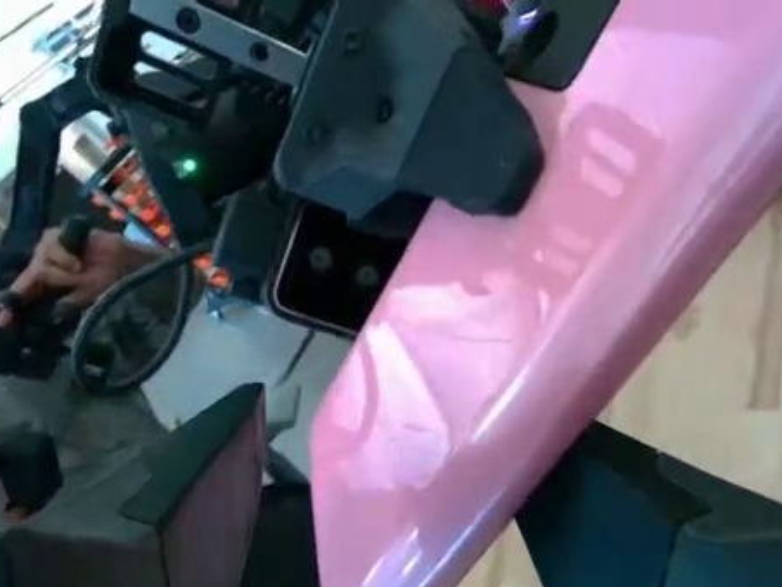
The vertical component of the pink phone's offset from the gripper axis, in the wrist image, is 2.7 cm up.
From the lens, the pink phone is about 8.7 cm away.
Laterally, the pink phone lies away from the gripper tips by 2.1 cm to the right.
